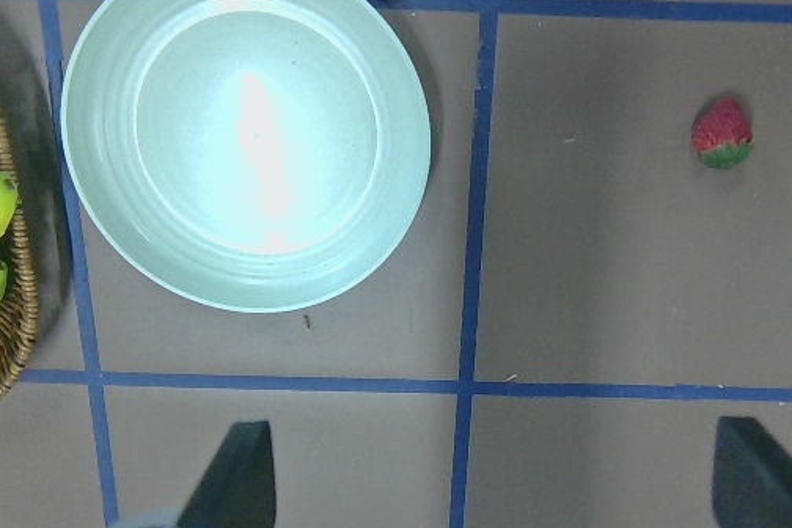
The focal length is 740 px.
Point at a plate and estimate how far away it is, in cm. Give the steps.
Position in the image: (247, 131)
Edge pixels: (78, 45), (414, 213)
Apparent span = sqrt((414 - 78)**2 + (213 - 45)**2) = 376 px
Physical span ~ 19.4 cm
Depth = focal length * physical span / apparent span = 740 * 19.4 / 376 = 38.2 cm
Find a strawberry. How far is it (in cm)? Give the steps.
Position in the image: (722, 132)
Edge pixels: (696, 153), (747, 119)
Apparent span = sqrt((747 - 696)**2 + (153 - 119)**2) = 61 px
Physical span ~ 3.2 cm
Depth = focal length * physical span / apparent span = 740 * 3.2 / 61 = 38.8 cm
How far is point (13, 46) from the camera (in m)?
0.400
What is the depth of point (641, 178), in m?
0.431
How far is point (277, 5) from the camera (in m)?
0.385
